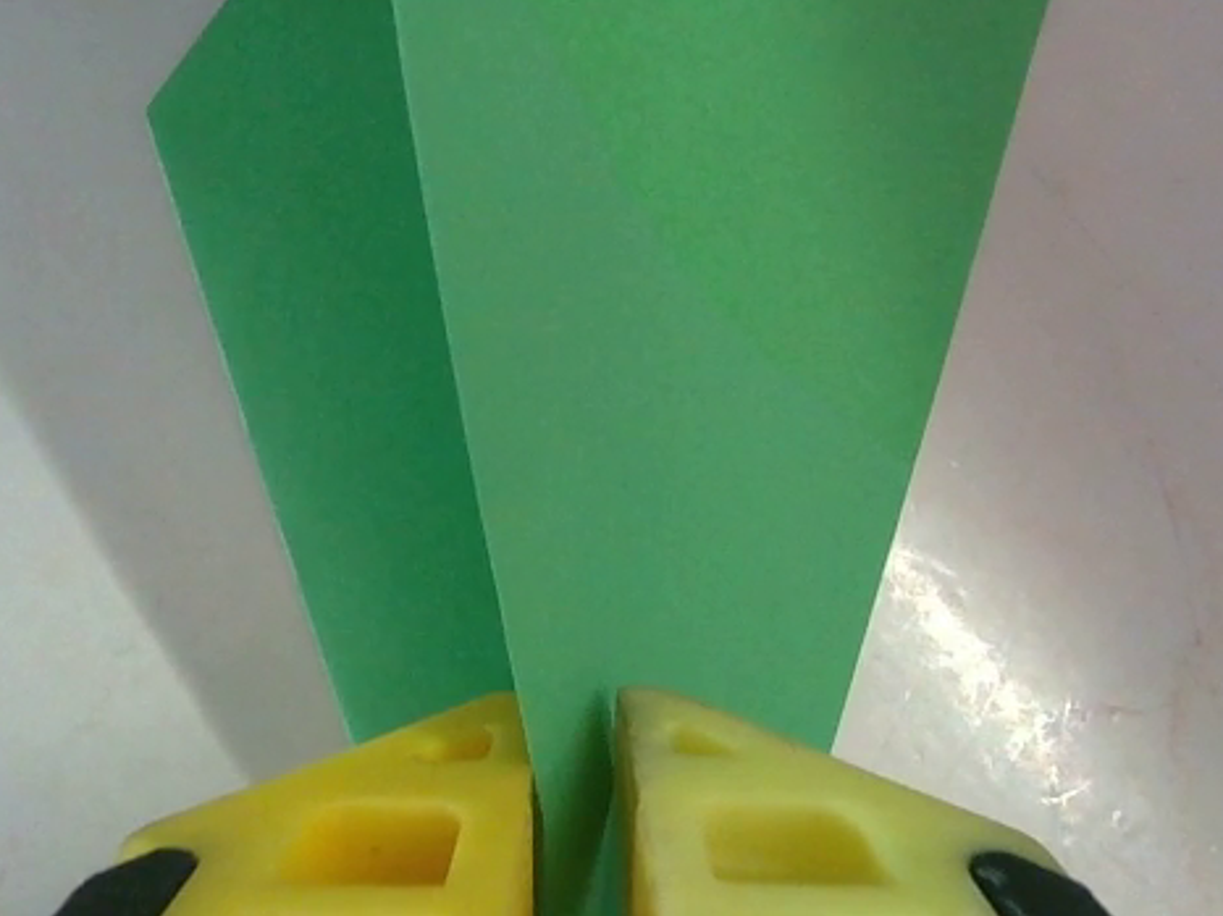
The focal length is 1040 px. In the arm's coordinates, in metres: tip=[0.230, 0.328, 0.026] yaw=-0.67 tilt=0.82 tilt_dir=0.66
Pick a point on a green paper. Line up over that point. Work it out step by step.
Green paper: pixel (279, 119)
Where the gripper would land: (584, 744)
Gap right in the image ≈ -0.033 m
Gap up in the image ≈ 0.069 m
Image right, in the arm's axes = (cos(yaw), sin(yaw)) = (cos(-0.67), sin(-0.67)) = (0.784, -0.621)
Image up, in the arm's axes = (-sin(yaw), cos(yaw)) = (0.621, 0.784)
Move = gap right · image right + gap up · image up = -0.033 · (0.784, -0.621) + 0.069 · (0.621, 0.784) = (0.017, 0.075) m
New position = tip + move = (0.230, 0.328) + (0.017, 0.075) = (0.247, 0.403) m
Distance to move = √(0.017² + 0.075²) = 0.077 m
Already lined up (within 0.02 m)? 0.077 ≥ 0.02, so no
